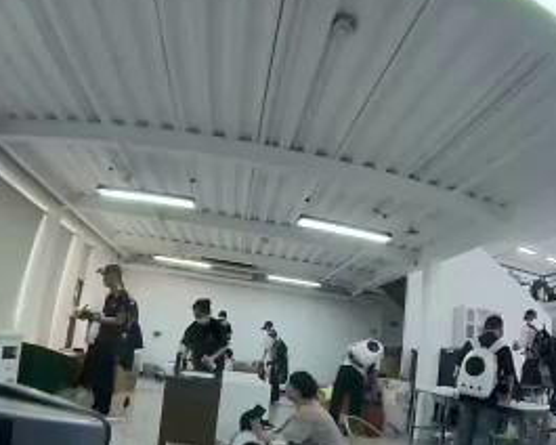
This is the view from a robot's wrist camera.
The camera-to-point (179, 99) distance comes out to 2.5 m.
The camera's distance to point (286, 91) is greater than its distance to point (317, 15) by 0.6 m.
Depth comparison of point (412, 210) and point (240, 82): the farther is point (412, 210).
